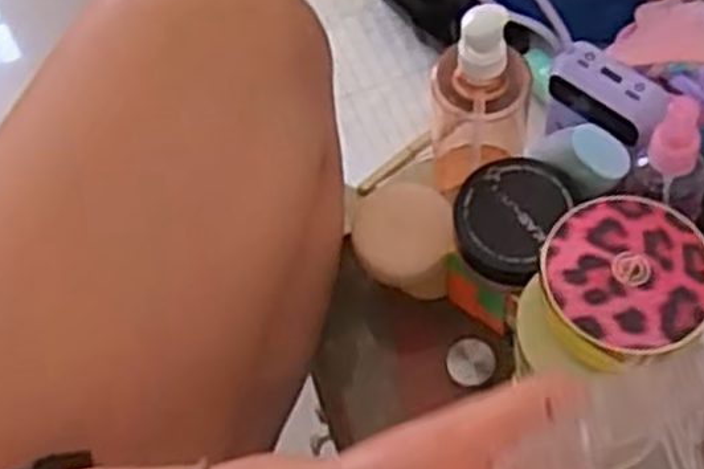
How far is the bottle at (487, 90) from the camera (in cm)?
52.7
